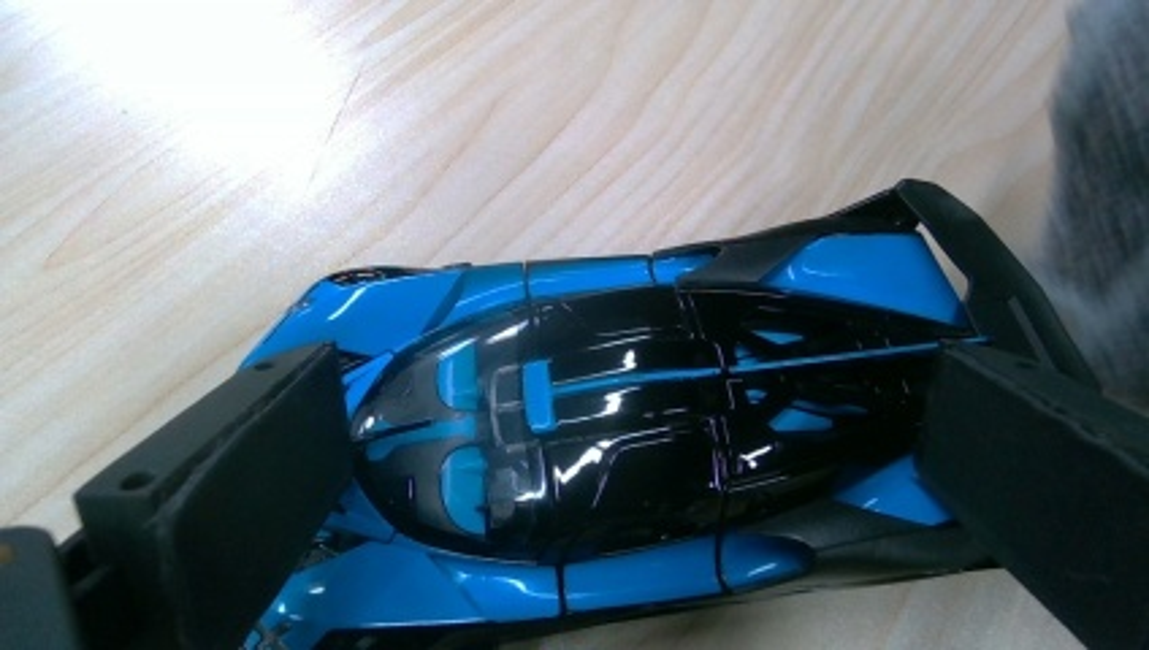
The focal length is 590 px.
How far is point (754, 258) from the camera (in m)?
0.110
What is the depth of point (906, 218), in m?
0.109
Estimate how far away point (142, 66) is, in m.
0.168
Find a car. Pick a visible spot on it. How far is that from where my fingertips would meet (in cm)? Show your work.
Where the fingertips would meet: pixel (628, 359), depth ≈ 11.2 cm
Car: pixel (635, 415), depth ≈ 8.7 cm
Ahead = object depth - fingertip depth = 8.7 - 11.2 = -2.5 cm
Right of the fingertips ≈ -0.1 cm
Down from the fingertips ≈ 0.7 cm
Total distance = √(ahead² + right² + down²) = √((-2.5)² + (-0.1)² + 0.7²) = 2.6 cm
